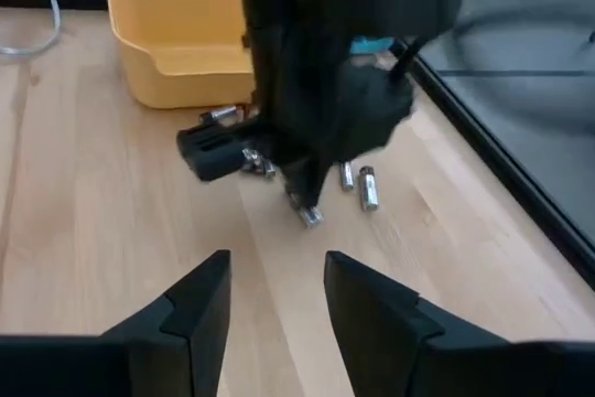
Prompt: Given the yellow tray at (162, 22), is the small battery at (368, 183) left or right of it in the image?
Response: right

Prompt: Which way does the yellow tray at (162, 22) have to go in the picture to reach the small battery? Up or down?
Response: down

